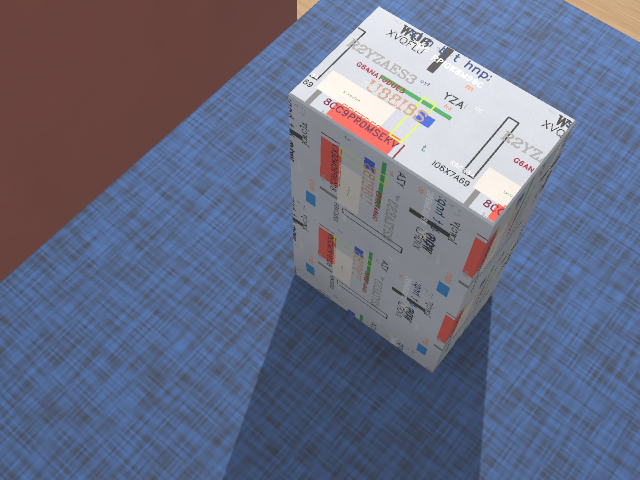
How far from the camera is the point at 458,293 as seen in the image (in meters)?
0.344

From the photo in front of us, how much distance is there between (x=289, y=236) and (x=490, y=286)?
0.401 feet

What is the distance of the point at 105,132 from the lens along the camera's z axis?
26.48 inches

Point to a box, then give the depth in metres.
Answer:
(413,181), 0.302 metres

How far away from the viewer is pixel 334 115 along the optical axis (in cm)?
31.0

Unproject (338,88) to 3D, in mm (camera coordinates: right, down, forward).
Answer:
(7, -60, 317)

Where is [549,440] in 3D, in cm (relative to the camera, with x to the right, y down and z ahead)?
(11.9, 10.4, 41.5)

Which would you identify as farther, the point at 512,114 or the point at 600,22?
the point at 600,22

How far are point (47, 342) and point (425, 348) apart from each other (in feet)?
0.673

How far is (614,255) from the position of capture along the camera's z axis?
467 mm

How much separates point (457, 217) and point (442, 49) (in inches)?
2.94

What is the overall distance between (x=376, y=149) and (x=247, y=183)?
19.5 centimetres

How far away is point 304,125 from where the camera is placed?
32.6cm

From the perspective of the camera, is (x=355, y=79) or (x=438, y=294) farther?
(x=438, y=294)

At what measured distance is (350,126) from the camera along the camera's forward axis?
0.308 metres

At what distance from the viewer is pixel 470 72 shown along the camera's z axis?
322mm

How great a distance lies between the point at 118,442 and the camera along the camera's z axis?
41.1cm

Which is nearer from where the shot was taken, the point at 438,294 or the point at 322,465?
the point at 438,294
